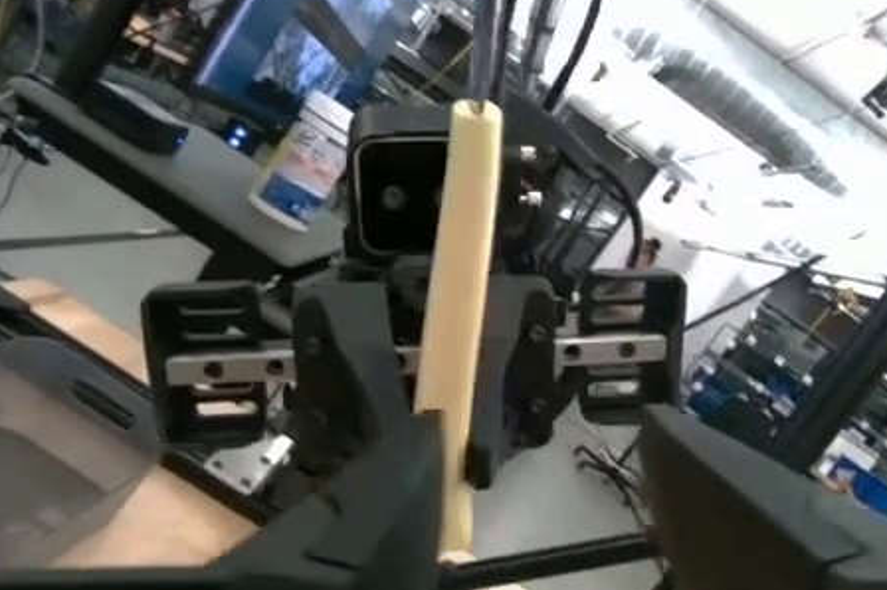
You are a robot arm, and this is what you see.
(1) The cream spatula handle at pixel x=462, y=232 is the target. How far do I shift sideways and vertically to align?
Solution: left 1.3 cm, then up 2.8 cm
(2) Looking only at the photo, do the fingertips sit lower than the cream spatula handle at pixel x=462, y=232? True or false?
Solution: true
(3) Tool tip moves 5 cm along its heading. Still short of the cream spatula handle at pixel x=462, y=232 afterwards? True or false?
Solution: false
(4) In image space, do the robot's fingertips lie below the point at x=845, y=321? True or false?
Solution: true
